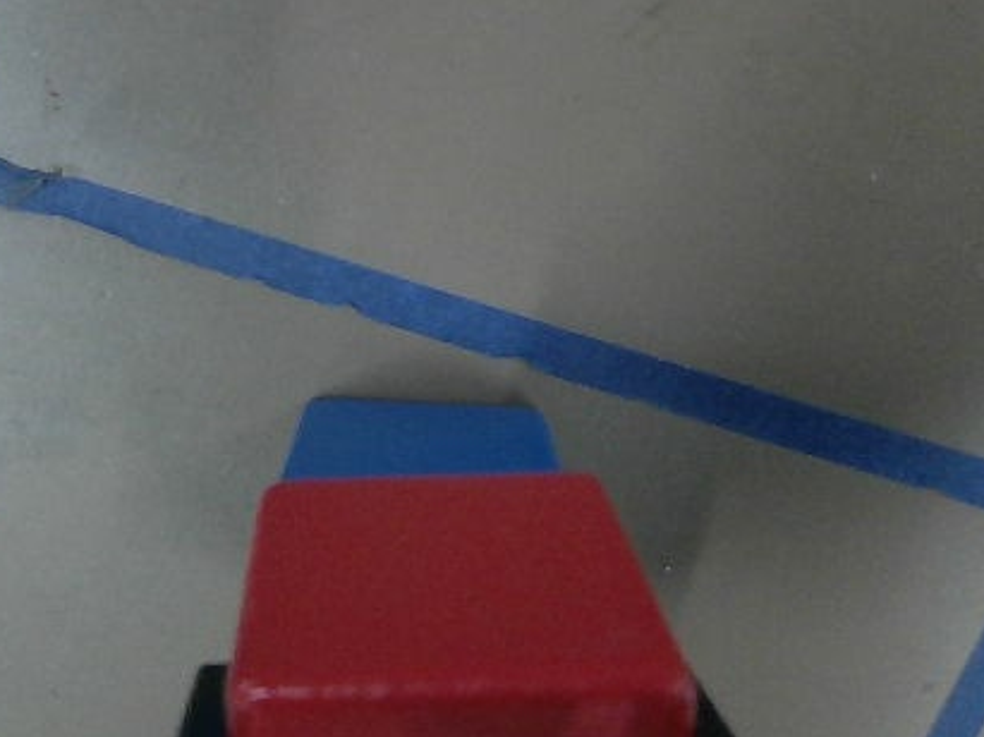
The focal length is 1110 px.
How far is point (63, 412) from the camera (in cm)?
22.9
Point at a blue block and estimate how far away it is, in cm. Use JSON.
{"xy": [427, 441], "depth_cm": 20.5}
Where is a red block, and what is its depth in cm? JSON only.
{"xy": [458, 654], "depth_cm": 12.2}
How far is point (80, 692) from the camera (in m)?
0.247
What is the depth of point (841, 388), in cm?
21.7
